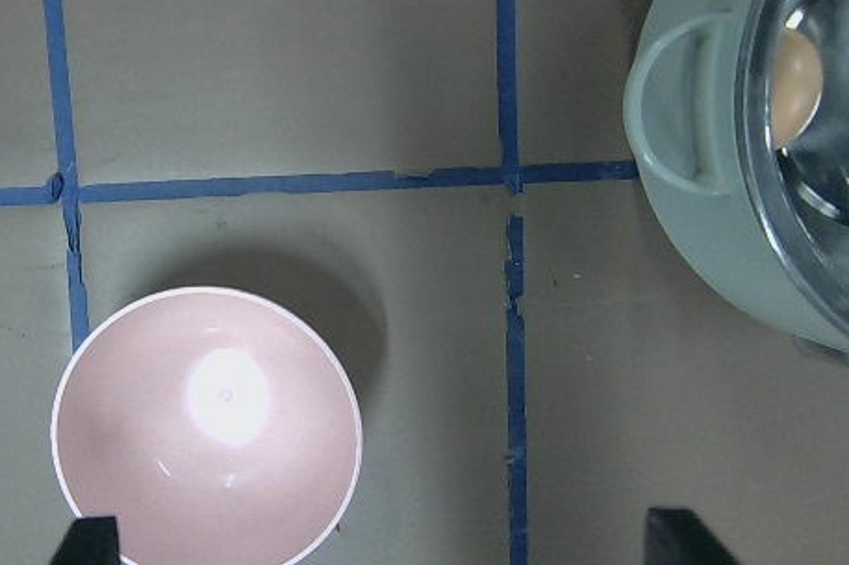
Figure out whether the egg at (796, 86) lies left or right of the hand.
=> Right
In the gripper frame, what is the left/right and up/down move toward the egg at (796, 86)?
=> 19.9 centimetres to the right, 9.4 centimetres up
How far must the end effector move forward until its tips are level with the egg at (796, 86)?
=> 22.9 centimetres
